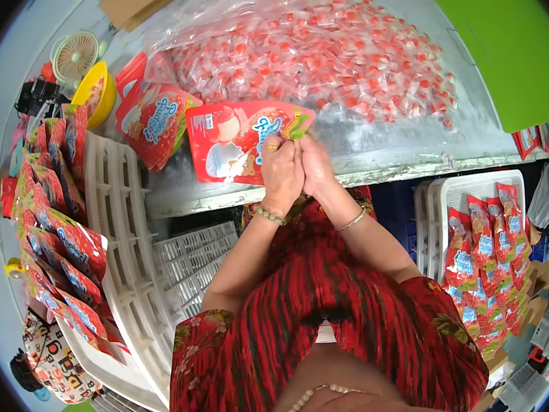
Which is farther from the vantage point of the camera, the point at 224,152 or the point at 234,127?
the point at 224,152

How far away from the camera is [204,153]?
0.36 meters

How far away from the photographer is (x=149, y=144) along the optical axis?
375mm

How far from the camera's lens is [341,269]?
0.25m

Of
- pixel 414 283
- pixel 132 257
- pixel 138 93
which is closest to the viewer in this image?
pixel 414 283

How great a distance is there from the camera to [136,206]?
37.3 centimetres

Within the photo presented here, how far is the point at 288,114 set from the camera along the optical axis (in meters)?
0.32

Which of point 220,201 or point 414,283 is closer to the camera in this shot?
point 414,283

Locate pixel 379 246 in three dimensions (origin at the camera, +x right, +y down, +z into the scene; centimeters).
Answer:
(15.0, 5.8, 27.3)

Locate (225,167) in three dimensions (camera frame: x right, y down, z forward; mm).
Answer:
(-94, -73, 393)

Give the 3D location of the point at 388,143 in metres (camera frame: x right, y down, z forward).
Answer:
(0.225, -0.125, 0.364)

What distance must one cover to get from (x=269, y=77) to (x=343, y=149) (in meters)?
0.20

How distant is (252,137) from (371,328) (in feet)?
1.10

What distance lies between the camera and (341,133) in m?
0.38

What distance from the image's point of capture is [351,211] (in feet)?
0.94

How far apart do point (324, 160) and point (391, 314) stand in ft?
0.71

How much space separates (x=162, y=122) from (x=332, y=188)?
1.160ft

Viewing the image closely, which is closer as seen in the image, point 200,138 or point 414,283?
point 414,283

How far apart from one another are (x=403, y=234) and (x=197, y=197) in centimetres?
62.8

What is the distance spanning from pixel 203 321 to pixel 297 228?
0.986 ft

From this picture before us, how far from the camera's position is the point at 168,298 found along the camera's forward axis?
0.45 metres

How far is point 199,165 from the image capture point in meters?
0.38

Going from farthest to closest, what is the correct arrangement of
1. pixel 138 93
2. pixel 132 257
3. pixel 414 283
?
pixel 138 93
pixel 132 257
pixel 414 283
